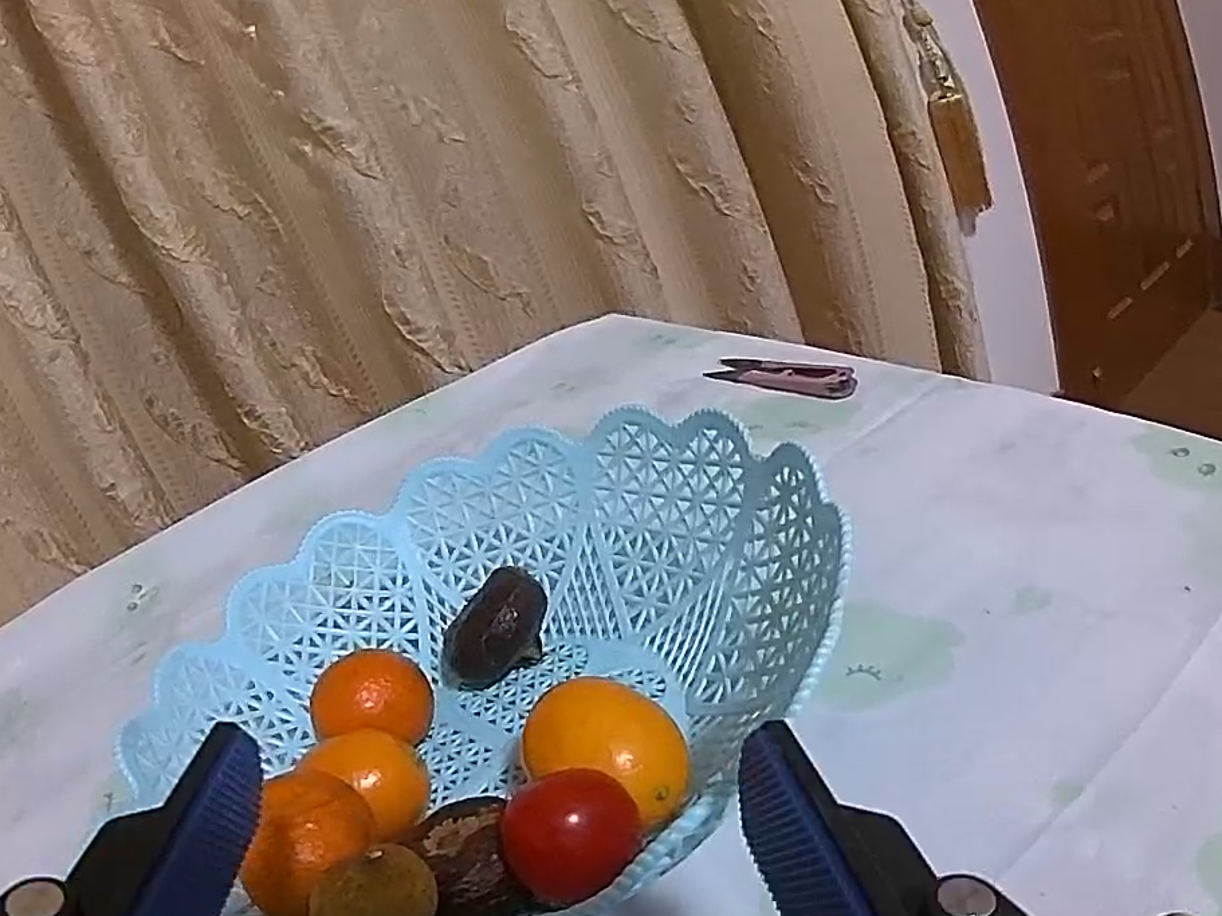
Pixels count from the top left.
Q: To slide the orange at (370, 690) away from the centre of the photo, which side of it should I push, right or left?
A: right
Q: If this photo were rotated 90 degrees clockwise, would the red cherry tomato at (572, 829) be below or above the orange at (370, 690)?
A: below
Q: Advising a photographer using on-camera flash on two matching objects: which risks being underexposed, the orange at (370, 690) or the red cherry tomato at (572, 829)?
A: the orange
